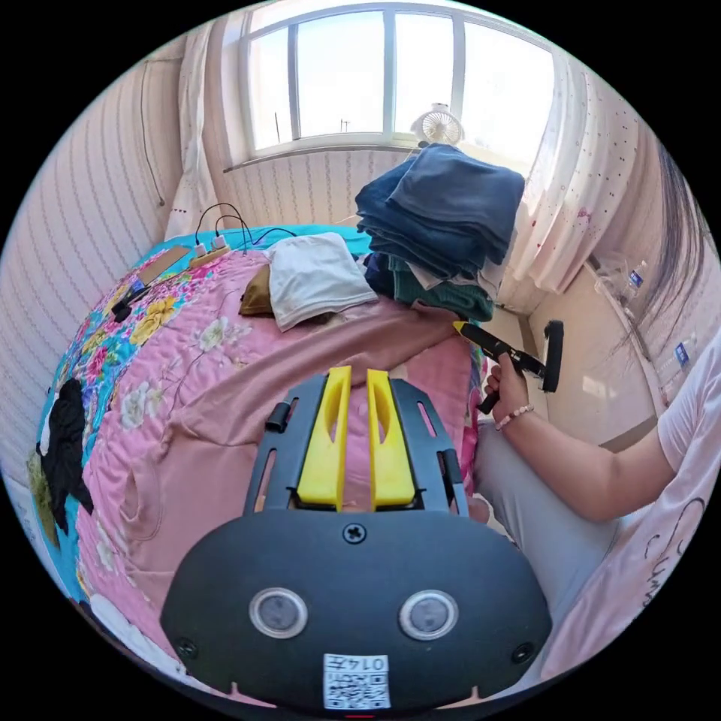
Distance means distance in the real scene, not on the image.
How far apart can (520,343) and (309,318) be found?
54.67 inches

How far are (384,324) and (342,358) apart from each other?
109 millimetres

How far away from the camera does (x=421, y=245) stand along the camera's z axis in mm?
308

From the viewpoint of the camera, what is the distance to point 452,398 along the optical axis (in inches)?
13.81

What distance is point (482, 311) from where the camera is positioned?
0.379 meters

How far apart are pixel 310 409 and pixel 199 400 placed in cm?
37.1

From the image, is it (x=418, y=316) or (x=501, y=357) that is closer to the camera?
(x=501, y=357)

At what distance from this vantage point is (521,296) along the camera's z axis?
1195mm

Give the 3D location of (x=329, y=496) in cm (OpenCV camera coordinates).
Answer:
(-1.0, 4.0, 6.0)

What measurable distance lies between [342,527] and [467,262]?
0.380 m

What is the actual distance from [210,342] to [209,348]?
0.057 ft

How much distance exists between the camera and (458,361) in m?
0.388

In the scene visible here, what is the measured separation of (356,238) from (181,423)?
71.5 centimetres

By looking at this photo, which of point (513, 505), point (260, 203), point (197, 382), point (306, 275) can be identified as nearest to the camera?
point (513, 505)

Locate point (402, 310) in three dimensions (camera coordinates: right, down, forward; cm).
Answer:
(9.0, -13.0, 45.3)

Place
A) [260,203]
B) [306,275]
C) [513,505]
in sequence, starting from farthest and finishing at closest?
1. [260,203]
2. [306,275]
3. [513,505]

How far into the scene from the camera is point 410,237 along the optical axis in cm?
30.9

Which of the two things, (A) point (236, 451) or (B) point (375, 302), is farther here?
(B) point (375, 302)

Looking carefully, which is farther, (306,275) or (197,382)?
(306,275)

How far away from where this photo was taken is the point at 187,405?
31.7 centimetres

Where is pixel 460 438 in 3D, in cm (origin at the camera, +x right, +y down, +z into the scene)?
(16.3, 11.5, 31.8)

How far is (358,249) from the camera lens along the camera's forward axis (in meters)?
0.601

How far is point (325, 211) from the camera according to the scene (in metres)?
1.074
